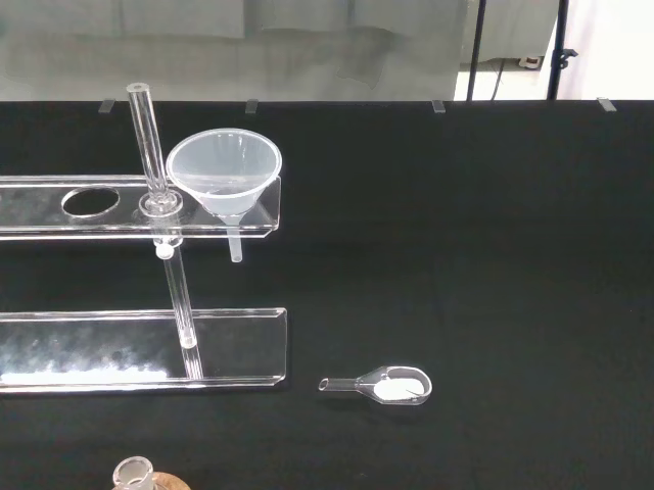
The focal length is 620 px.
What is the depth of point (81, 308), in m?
0.675
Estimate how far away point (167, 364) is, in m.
0.618
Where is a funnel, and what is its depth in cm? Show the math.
Location: (223, 167)
Edges: (203, 206), (278, 149)
Size in the image = √((278 - 203)² + (206 - 149)²) = 94 px
Actual size ≈ 7.5 cm
Distance = focal length · actual size / size in the image = 620 · 7.5 / 94 = 49.5 cm
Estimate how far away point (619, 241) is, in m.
0.781
